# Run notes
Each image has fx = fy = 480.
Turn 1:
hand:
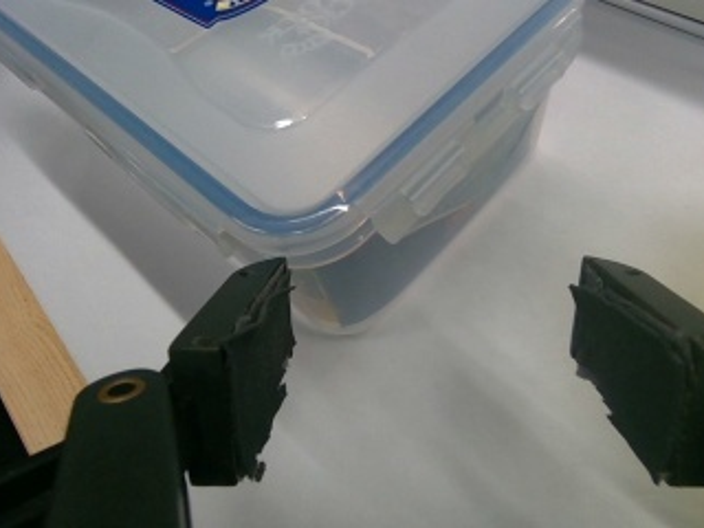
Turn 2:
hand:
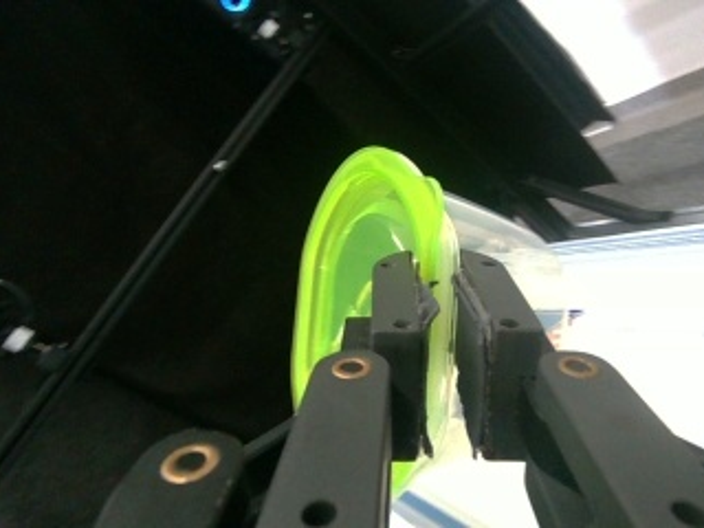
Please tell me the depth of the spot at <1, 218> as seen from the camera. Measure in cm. 100.7
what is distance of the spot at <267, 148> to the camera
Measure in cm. 123.0
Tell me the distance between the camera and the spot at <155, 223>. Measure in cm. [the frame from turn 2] 112.3
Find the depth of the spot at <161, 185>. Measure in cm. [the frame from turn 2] 113.6
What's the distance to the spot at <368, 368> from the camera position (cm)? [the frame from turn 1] 15.5
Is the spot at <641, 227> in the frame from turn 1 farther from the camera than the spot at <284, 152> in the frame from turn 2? No.
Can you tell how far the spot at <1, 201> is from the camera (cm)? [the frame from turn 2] 101.0
